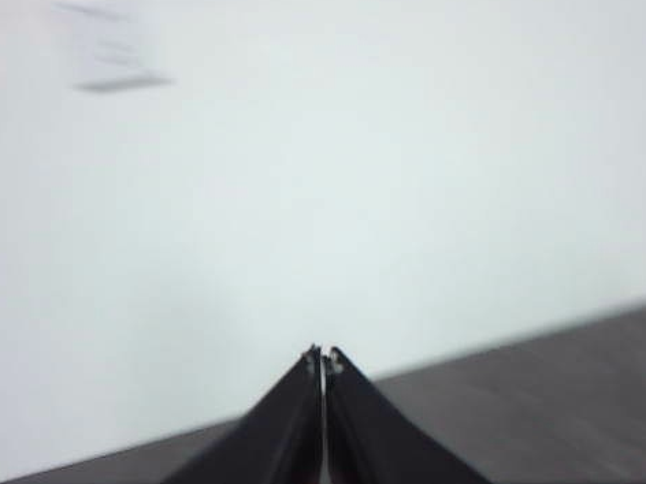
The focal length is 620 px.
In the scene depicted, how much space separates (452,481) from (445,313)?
2.843 feet

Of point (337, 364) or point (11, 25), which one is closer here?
point (337, 364)

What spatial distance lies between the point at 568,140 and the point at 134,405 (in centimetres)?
70.0

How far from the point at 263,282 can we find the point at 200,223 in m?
0.117

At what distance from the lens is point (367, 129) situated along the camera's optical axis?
79.5cm

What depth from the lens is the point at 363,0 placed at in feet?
2.450

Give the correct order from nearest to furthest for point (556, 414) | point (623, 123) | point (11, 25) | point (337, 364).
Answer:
point (337, 364)
point (11, 25)
point (556, 414)
point (623, 123)

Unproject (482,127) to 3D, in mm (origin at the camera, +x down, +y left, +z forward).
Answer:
(-155, -216, 844)

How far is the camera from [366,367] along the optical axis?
91.0 centimetres

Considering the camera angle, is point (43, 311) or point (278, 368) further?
point (278, 368)

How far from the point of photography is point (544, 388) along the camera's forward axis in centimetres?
86.8

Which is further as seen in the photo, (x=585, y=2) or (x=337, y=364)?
(x=585, y=2)

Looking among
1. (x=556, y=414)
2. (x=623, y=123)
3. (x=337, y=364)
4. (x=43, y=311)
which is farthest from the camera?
(x=623, y=123)

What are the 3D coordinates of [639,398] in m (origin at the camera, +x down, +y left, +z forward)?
(0.207, -0.418, 0.823)

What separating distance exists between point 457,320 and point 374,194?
0.830ft

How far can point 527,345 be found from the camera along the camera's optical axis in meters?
0.967

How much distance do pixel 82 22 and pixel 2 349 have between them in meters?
0.383

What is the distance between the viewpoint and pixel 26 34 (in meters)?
0.646

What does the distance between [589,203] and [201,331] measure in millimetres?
601

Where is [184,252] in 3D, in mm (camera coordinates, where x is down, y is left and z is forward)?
(13, 171, 764)

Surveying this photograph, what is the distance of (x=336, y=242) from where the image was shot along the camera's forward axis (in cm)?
82.9

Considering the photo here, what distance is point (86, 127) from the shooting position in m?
0.689

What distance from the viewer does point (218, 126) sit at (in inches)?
28.92
